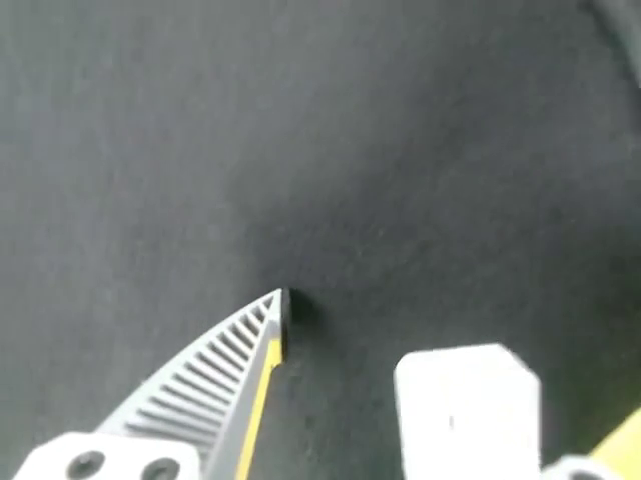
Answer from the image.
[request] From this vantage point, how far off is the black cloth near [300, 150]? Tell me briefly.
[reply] Around 0.116 metres.
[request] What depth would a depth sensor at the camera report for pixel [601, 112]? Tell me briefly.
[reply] 0.117 metres, roughly.
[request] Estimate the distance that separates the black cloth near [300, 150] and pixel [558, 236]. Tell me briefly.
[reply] About 0.071 metres.
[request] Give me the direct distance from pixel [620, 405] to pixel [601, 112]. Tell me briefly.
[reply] 0.079 metres
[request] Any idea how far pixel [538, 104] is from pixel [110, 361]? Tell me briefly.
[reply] Around 0.129 metres, point to point.
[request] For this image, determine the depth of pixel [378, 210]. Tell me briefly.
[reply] The camera is 0.118 metres from pixel [378, 210].
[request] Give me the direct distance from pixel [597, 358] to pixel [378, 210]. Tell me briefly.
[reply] Somewhere around 0.072 metres.
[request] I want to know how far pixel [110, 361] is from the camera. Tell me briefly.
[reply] I'd estimate 0.121 metres.
